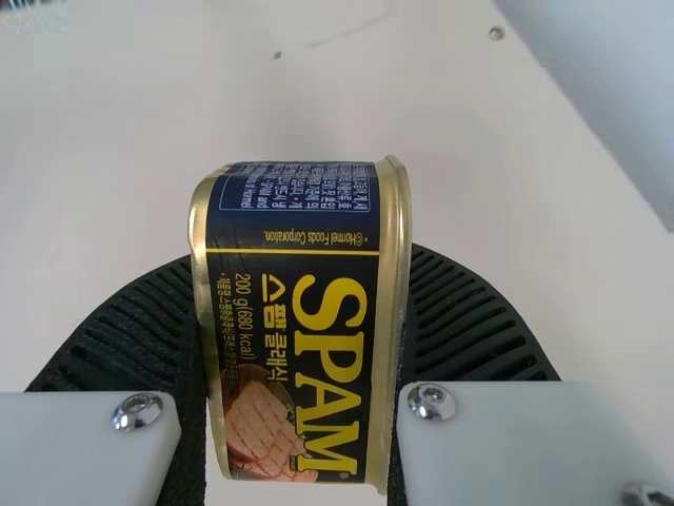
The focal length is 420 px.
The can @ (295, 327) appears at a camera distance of 0.092m.
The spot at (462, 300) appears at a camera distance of 0.093m.
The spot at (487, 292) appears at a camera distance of 0.094m.
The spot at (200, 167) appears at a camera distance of 0.323m.
